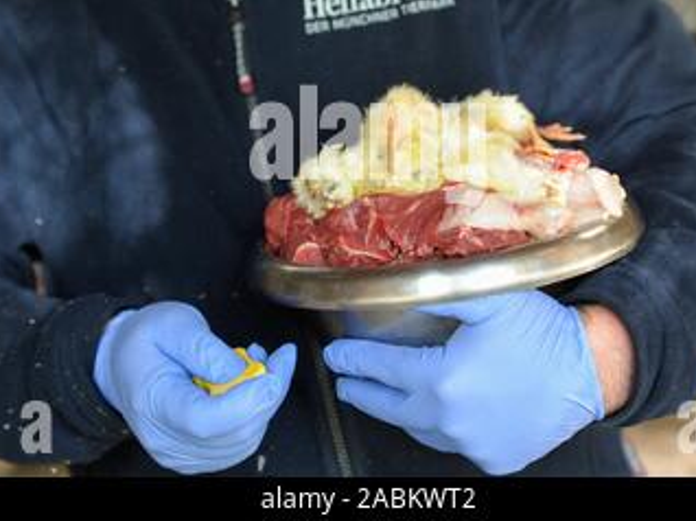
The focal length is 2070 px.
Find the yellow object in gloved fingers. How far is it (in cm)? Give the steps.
Location: (239, 379)
Edge pixels: (202, 388), (263, 364)
Size in pixels = √((263 - 202)² + (388 - 364)²) = 66 px
Real size ≈ 4.5 cm
Depth = focal length · real size / size in pixels = 2070 · 4.5 / 66 = 141.1 cm
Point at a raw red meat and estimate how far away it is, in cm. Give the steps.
Location: (377, 233)
Edge pixels: (265, 230), (526, 235)
Size in pixels = √((526 - 265)² + (235 - 230)²) = 261 px
Real size ≈ 17.3 cm
Depth = focal length · real size / size in pixels = 2070 · 17.3 / 261 = 137.2 cm
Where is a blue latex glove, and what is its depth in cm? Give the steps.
Location: (482, 381)
Edge pixels: (338, 386), (596, 377)
Size in pixels = √((596 - 338)² + (386 - 377)²) = 258 px
Real size ≈ 17.5 cm
Depth = focal length · real size / size in pixels = 2070 · 17.5 / 258 = 140.4 cm
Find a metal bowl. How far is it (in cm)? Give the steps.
Location: (436, 281)
Edge pixels: (270, 298), (638, 241)
Size in pixels = √((638 - 270)² + (298 - 241)²) = 372 px
Real size ≈ 24.0 cm
Depth = focal length · real size / size in pixels = 2070 · 24.0 / 372 = 133.5 cm
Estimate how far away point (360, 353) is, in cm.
141.2
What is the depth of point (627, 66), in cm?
163.3
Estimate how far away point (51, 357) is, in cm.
147.5
